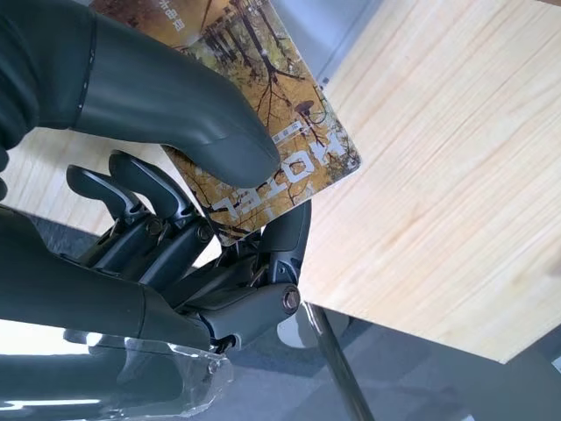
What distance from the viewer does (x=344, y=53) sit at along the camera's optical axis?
0.17m

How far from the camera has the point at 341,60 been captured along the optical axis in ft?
0.57

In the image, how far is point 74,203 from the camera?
19.0 centimetres

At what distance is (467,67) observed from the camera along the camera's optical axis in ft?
0.64

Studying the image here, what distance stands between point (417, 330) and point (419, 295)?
54mm

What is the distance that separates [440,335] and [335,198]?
225mm

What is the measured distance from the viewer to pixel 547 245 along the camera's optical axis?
1.048ft

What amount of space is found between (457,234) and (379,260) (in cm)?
6.0

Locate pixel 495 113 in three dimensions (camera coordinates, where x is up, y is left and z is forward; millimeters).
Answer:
(55, -121, 218)

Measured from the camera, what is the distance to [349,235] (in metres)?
0.25

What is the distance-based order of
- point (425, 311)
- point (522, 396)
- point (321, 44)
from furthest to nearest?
1. point (522, 396)
2. point (425, 311)
3. point (321, 44)

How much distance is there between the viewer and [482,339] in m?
0.40

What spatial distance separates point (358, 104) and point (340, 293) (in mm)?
147

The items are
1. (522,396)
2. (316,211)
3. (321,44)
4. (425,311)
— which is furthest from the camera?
(522,396)

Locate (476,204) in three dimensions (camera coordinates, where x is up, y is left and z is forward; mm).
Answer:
(4, -133, 262)

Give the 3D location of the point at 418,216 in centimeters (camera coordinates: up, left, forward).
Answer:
(-0.4, -9.1, 25.3)

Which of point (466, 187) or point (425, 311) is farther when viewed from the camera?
point (425, 311)

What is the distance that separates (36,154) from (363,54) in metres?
0.16

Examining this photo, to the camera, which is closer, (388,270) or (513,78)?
(513,78)

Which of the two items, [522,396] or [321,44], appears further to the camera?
[522,396]

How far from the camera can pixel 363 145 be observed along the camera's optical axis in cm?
20.6

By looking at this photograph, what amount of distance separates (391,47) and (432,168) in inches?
3.29

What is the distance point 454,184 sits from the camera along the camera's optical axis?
24.4cm
